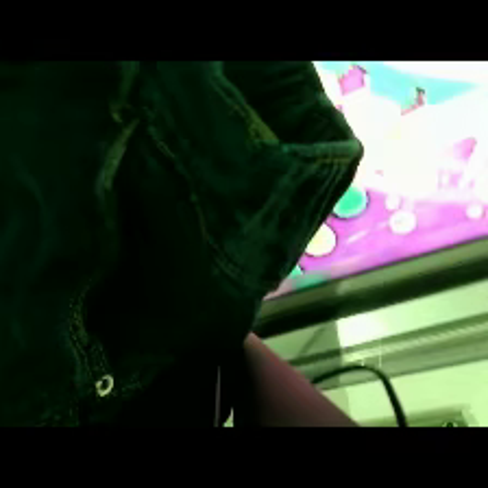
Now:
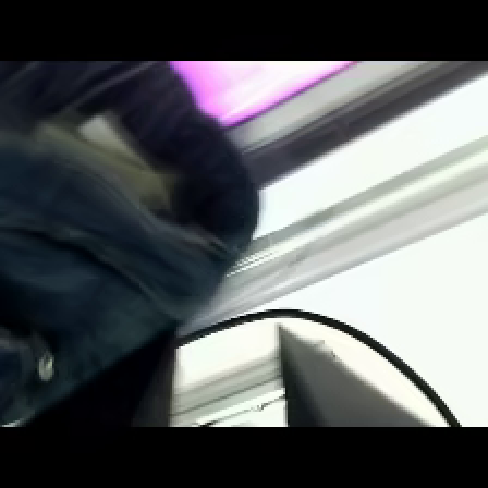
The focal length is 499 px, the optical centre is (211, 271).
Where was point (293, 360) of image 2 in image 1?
on the gripper
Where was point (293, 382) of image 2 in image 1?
on the gripper
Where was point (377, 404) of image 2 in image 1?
on the gripper
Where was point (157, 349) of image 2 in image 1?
on the gripper
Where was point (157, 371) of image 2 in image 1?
on the gripper
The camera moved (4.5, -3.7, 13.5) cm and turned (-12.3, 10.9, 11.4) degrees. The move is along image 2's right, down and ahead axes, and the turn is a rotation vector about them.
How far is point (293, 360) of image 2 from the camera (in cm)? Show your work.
Match in image 1: it moves with the camera, so can't triangulate
Depth ~ 14.2 cm
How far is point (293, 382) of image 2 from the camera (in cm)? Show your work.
Match in image 1: it moves with the camera, so can't triangulate
Depth ~ 14.3 cm
